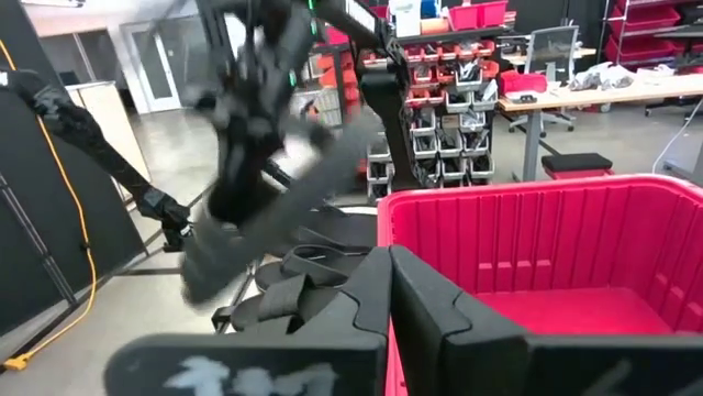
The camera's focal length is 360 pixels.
What's the camera-distance offset of the spot at (414,23) beyond the spot at (423,230)? -> ~1425mm
Distance of the spot at (205,147) from the lens? -> ~4326mm
I'd like to know the distance between the spot at (609,308) and the spot at (205,147). -> ~4441mm
What's the distance from my viewpoint to the spot at (668,206)? -> ~488mm
camera to the spot at (91,288) distance pls -> ~2151mm
